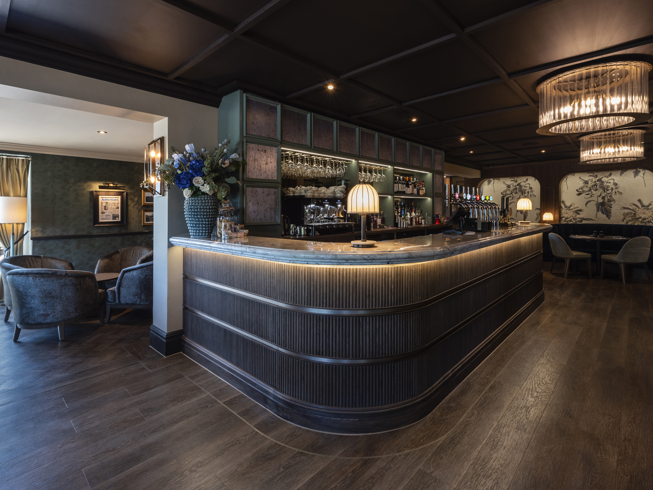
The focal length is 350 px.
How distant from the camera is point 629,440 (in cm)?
207

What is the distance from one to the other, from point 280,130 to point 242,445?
119 inches

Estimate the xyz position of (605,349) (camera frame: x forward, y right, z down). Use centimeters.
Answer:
(346, 280, 105)

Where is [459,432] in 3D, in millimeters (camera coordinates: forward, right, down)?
(2217, 844, 1182)

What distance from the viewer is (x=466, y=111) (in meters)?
4.51

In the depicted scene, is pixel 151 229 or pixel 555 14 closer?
pixel 555 14

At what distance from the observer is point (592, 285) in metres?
6.60

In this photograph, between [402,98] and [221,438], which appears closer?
[221,438]

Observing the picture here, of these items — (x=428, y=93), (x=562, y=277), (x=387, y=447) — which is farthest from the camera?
(x=562, y=277)

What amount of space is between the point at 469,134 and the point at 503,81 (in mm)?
2453

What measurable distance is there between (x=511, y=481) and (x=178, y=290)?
314 centimetres

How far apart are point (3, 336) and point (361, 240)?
4520 mm

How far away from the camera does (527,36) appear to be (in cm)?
254

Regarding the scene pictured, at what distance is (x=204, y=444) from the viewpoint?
2172mm

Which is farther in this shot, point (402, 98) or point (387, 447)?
point (402, 98)

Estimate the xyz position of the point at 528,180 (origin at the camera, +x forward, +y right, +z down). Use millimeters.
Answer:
(9713, 5659, -1811)

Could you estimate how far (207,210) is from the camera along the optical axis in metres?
3.28

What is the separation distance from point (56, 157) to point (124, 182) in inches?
48.9

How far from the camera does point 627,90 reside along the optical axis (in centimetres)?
283

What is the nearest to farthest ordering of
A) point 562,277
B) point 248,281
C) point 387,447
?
point 387,447
point 248,281
point 562,277

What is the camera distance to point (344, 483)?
1.82 m

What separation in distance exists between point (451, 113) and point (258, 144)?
2.61 meters

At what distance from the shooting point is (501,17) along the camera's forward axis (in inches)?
90.2
